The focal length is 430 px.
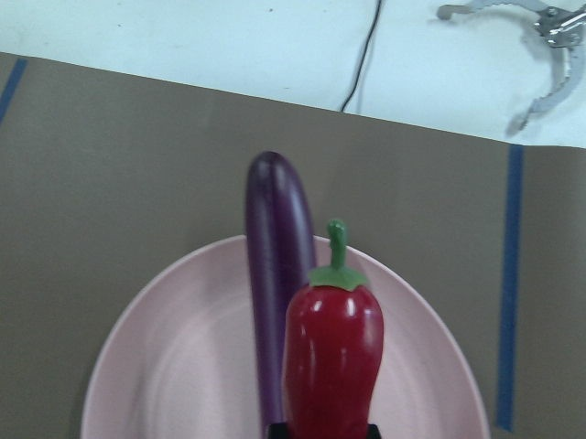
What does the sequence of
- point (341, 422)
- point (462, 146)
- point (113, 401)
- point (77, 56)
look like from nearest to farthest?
point (341, 422), point (113, 401), point (462, 146), point (77, 56)

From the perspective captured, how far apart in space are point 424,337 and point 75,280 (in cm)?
24.2

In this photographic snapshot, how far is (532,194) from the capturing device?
30.6 centimetres

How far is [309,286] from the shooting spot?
134 millimetres

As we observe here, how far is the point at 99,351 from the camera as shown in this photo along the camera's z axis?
290mm

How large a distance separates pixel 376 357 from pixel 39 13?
579 millimetres

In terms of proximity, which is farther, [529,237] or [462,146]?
[462,146]

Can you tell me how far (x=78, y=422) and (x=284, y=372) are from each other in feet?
0.710

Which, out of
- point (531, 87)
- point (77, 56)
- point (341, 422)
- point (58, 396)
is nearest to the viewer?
point (341, 422)

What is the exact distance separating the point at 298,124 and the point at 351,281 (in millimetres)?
222

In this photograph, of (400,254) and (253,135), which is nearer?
(400,254)

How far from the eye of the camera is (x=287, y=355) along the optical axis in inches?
5.25

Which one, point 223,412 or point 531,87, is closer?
point 223,412

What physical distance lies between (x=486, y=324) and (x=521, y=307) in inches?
1.03

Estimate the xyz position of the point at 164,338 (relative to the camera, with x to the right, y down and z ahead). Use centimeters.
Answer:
(-8.5, 7.7, 28.0)

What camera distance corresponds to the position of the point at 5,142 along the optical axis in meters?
0.341

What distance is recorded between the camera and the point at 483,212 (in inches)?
12.00

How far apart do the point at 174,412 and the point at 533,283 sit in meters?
0.251

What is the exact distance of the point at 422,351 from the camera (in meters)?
0.260

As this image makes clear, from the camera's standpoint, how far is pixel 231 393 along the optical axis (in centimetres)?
27.0

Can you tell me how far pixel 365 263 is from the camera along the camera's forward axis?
26.7cm

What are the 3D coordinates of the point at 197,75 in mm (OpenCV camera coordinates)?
(-106, -162, 469)

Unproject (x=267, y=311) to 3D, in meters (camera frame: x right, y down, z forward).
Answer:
(-0.014, 0.049, 0.231)
